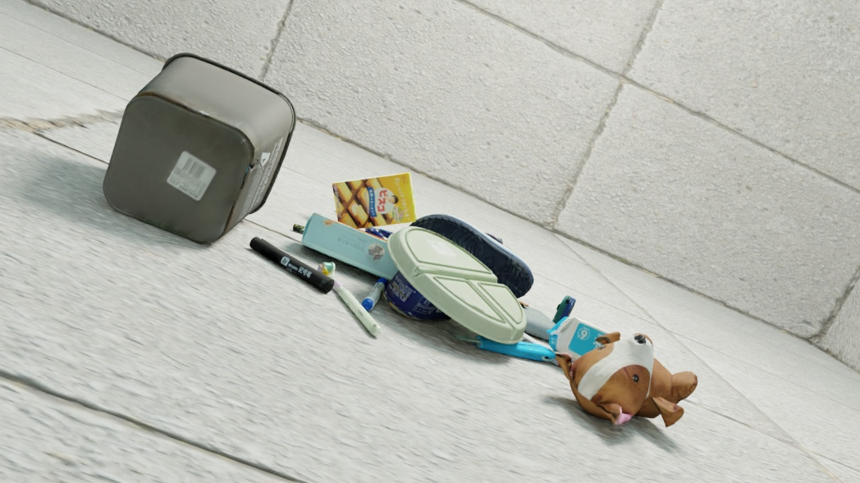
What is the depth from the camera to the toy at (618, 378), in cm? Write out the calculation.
Edges: (563, 372), (697, 377)
Actual span parallel to the image plane ≈ 17.0 cm
Span in pixels = √((697 - 563)² + (377 - 372)²) = 134 px
Focal length ≈ 750 px
Depth = focal length · actual span / span in pixels = 750 · 17.0 / 134 = 95.1 cm
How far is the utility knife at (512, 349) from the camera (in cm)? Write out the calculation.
Edges: (457, 338), (555, 354)
Actual span parallel to the image plane ≈ 13.6 cm
Span in pixels = √((555 - 457)² + (354 - 338)²) = 99 px
Depth = focal length · actual span / span in pixels = 750 · 13.6 / 99 = 103.0 cm
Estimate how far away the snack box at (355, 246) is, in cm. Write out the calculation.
Edges: (303, 230), (397, 268)
Actual span parallel to the image plane ≈ 14.8 cm
Span in pixels = √((397 - 303)² + (268 - 230)²) = 101 px
Depth = focal length · actual span / span in pixels = 750 · 14.8 / 101 = 109.9 cm
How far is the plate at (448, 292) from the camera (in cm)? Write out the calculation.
Edges: (390, 235), (524, 334)
Actual span parallel to the image plane ≈ 22.7 cm
Span in pixels = √((524 - 390)² + (334 - 235)²) = 167 px
Depth = focal length · actual span / span in pixels = 750 · 22.7 / 167 = 101.9 cm
